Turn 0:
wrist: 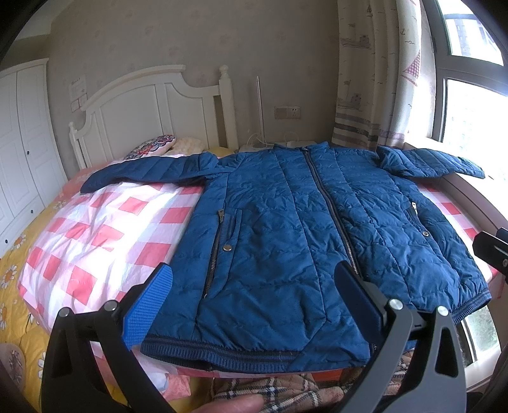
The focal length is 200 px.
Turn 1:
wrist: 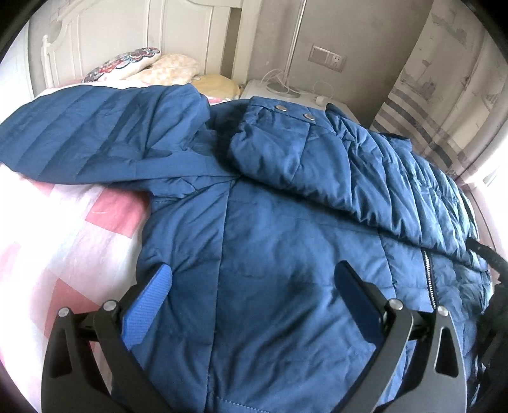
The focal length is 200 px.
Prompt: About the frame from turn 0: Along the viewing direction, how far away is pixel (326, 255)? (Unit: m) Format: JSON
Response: {"value_m": 0.240}

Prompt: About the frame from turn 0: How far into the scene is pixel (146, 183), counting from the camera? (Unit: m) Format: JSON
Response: {"value_m": 0.451}

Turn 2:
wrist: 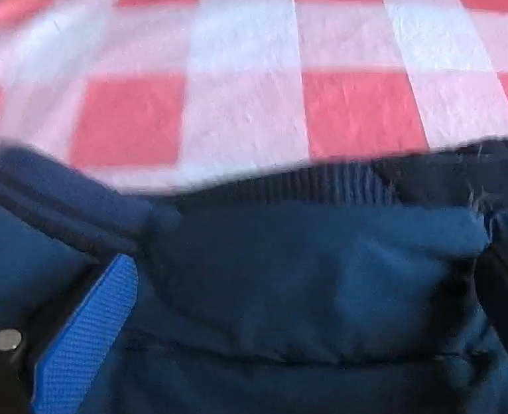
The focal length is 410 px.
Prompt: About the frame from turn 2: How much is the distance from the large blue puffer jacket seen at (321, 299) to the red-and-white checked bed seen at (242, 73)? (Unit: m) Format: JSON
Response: {"value_m": 0.134}

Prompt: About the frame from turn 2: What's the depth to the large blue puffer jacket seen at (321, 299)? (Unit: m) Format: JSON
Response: {"value_m": 0.100}

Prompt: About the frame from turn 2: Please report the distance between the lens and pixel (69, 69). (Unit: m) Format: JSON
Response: {"value_m": 0.204}

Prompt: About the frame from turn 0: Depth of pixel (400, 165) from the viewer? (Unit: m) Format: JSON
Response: {"value_m": 0.422}

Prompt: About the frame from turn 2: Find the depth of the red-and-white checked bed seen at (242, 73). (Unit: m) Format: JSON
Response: {"value_m": 0.198}

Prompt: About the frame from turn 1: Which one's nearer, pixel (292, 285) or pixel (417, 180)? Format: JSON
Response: {"value": "pixel (292, 285)"}

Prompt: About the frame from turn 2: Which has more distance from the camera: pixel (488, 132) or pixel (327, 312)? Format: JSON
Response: {"value": "pixel (488, 132)"}

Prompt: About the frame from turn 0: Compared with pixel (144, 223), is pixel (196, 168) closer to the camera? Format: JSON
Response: {"value": false}

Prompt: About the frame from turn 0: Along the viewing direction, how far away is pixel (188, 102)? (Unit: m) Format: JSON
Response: {"value_m": 1.076}

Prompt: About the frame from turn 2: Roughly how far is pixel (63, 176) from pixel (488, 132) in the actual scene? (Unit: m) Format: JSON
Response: {"value_m": 0.190}

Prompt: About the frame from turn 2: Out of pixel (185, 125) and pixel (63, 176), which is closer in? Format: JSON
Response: {"value": "pixel (63, 176)"}

